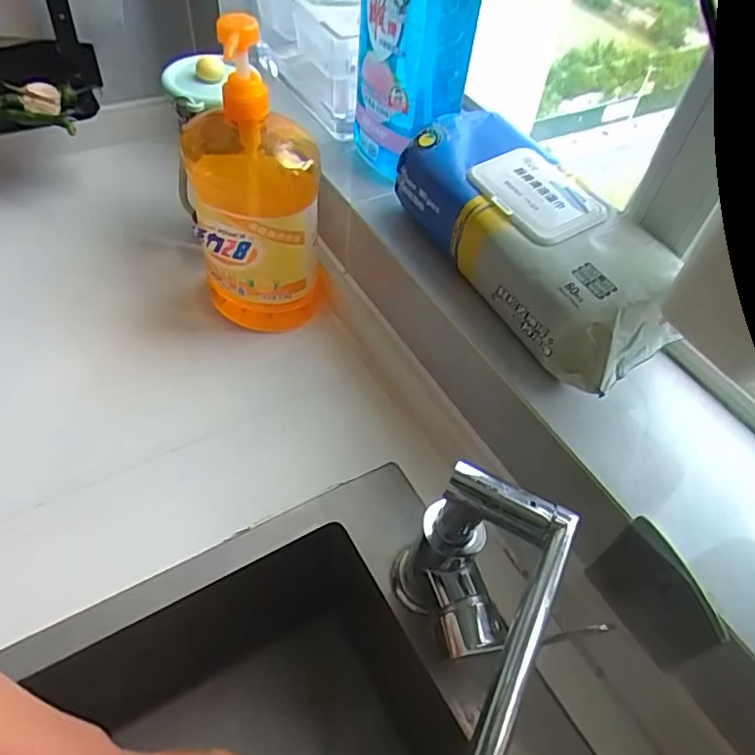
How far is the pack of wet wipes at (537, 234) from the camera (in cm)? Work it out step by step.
Edges: (425, 128), (654, 355)
Physical span ≈ 24.3 cm
Apparent span = sqrt((654 - 425)^2 + (355 - 128)^2) = 322 px
Focal length ≈ 590 px
Distance from the camera = focal length * physical span / apparent span = 590 * 24.3 / 322 = 44.5 cm
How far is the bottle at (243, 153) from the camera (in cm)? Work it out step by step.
Edges: (222, 14), (288, 329)
Physical span ≈ 28.7 cm
Apparent span = sqrt((288 - 222)^2 + (329 - 14)^2) = 322 px
Distance from the camera = focal length * physical span / apparent span = 590 * 28.7 / 322 = 52.6 cm
